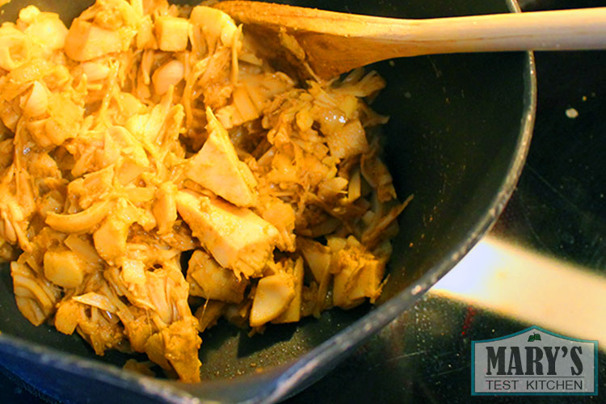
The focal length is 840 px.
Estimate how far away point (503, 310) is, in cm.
30.4
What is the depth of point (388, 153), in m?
0.32
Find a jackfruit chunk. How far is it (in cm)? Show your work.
Pixel: (229, 233)
Edge pixels: (177, 195), (267, 259)
Span in pixels = √((267 − 177)² + (259 − 195)²) = 110 px
Physical span ≈ 3.8 cm
Distance = focal length × physical span ÷ span in pixels = 840 × 3.8 ÷ 110 = 29.0 cm
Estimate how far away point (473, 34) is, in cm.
26.2
